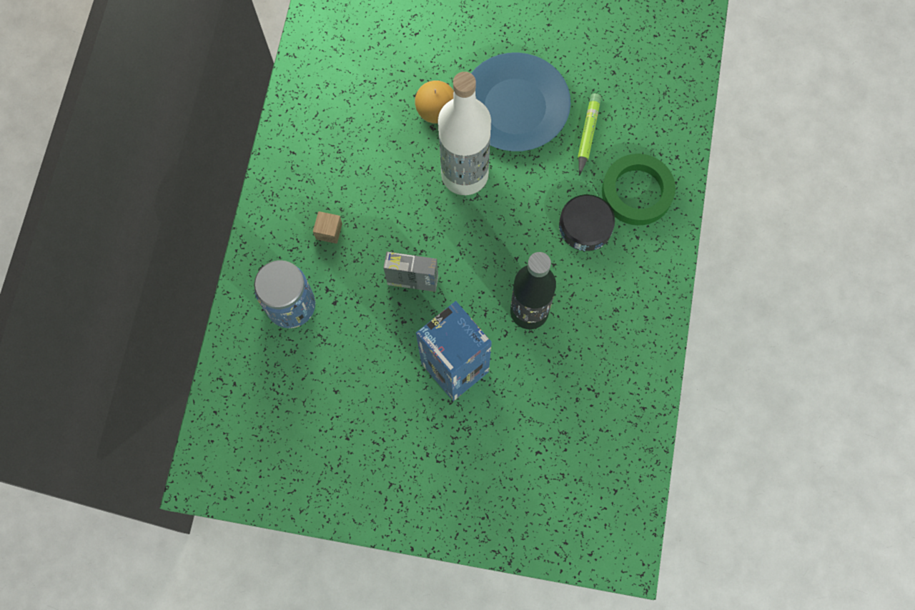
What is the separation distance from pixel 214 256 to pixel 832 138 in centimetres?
150.9

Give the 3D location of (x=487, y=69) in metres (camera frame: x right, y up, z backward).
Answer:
(0.050, 0.387, -1.709)

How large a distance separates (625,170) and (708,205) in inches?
35.54

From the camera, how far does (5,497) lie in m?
2.32

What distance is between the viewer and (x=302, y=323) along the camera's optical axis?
159.2cm

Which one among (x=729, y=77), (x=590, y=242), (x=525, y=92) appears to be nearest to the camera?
(x=590, y=242)

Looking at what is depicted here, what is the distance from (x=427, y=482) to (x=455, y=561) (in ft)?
0.40

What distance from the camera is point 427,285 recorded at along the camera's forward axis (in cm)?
159.2

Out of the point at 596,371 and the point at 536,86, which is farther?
the point at 536,86

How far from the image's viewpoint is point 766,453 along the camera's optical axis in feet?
7.64

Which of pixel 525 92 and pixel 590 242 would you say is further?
pixel 525 92

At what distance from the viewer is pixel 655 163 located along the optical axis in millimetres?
1650

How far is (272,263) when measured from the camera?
4.971 ft

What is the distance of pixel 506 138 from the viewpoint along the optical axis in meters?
1.68

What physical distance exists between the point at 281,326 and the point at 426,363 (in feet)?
0.79

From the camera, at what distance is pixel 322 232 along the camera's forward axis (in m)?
1.61

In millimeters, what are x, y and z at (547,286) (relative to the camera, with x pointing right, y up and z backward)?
(126, 26, -1445)
